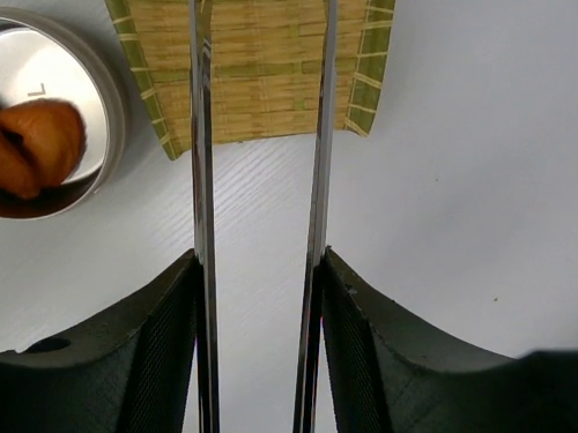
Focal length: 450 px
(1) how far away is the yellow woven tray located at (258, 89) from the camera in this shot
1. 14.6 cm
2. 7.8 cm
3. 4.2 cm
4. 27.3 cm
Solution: 4.
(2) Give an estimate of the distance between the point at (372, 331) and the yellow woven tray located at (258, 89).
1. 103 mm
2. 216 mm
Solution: 2.
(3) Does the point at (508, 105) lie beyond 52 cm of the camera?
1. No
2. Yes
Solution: 1.
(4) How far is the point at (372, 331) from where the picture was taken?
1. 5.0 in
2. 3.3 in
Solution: 2.
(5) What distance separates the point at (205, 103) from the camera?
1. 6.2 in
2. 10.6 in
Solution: 2.
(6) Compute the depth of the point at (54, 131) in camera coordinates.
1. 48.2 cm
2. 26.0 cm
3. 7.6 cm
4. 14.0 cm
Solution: 2.
